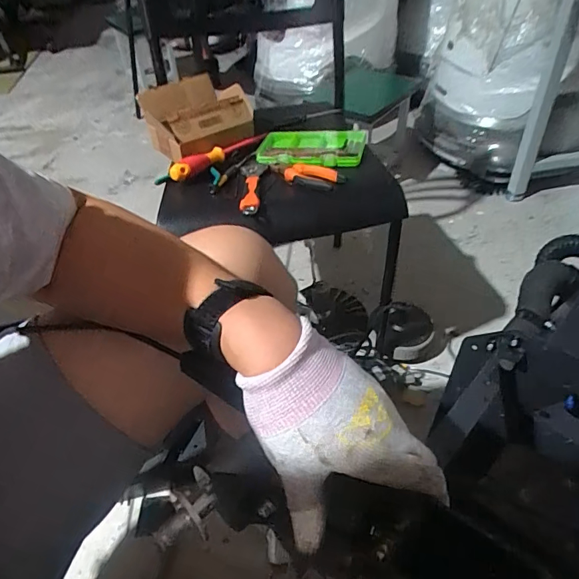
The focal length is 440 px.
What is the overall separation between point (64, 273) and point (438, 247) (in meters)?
1.11

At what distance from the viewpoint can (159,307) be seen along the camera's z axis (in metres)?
0.40

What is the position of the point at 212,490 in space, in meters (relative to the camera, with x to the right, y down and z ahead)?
(-0.059, 0.154, 0.338)

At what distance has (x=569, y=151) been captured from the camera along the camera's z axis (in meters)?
1.60

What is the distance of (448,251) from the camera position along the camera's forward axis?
1.30m

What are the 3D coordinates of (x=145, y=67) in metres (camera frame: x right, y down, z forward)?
(-0.658, -1.013, 2.023)

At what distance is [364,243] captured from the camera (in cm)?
147.1

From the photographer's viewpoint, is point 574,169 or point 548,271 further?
point 574,169

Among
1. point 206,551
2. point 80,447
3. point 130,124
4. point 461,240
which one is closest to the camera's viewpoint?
point 80,447

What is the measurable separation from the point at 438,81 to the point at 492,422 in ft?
4.79

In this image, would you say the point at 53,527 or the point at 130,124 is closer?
the point at 53,527

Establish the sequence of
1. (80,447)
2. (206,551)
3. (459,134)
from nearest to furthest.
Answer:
(80,447), (206,551), (459,134)

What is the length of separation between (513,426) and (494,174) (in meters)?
1.22

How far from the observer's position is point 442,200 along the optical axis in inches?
61.50

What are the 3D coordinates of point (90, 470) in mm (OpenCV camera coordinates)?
(-200, 182, 444)

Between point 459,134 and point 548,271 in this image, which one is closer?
point 548,271

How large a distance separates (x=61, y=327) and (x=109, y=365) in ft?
0.18

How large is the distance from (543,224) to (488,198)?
0.19m

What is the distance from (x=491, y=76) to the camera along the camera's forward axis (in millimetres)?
1438

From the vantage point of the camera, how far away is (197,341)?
308 millimetres

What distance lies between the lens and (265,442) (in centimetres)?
28.5

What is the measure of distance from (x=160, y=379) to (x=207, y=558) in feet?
1.57

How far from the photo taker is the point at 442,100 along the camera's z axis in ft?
5.28
